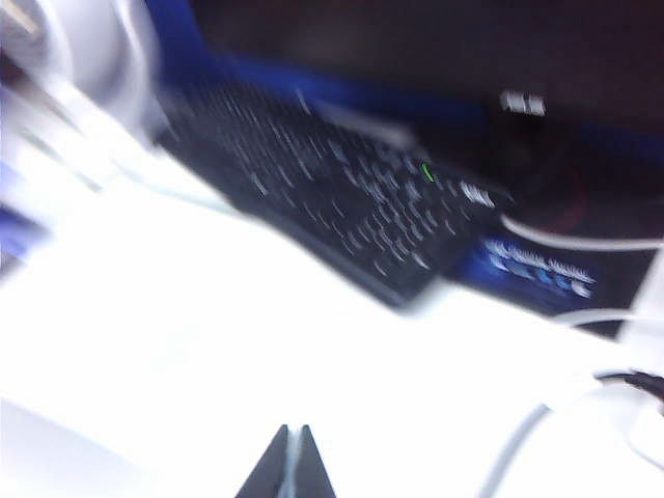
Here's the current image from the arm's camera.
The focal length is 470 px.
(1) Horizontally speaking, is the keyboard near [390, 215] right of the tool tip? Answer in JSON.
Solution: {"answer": true}
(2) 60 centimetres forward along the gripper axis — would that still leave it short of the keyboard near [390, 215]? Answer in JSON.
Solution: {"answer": false}
